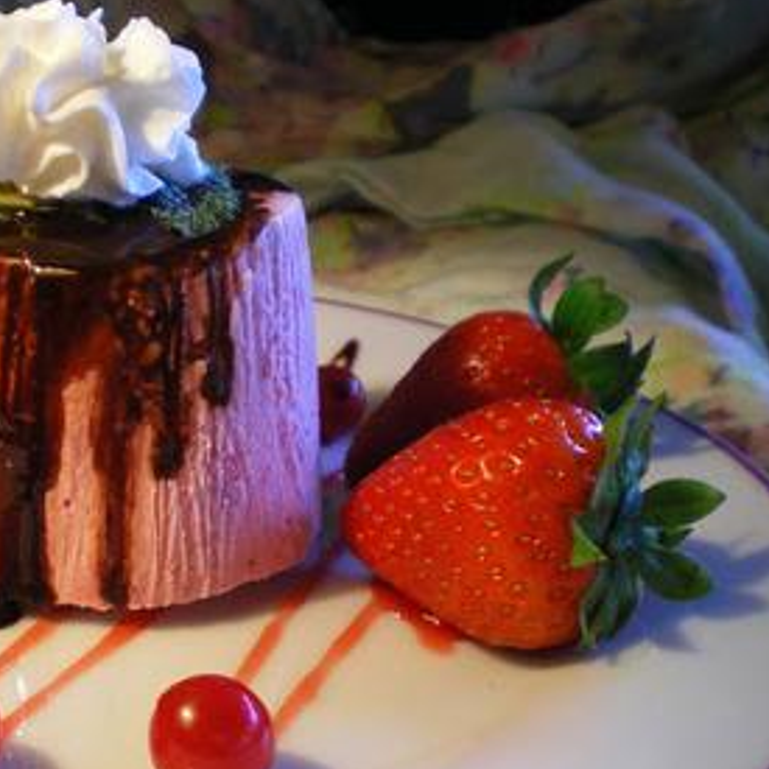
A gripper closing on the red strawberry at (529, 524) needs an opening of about 3.3 centimeters.
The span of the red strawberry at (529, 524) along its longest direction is 4.9 centimeters.
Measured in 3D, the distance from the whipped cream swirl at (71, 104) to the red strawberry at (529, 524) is 8.3 centimeters.
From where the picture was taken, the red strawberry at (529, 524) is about 31.5 centimeters away.
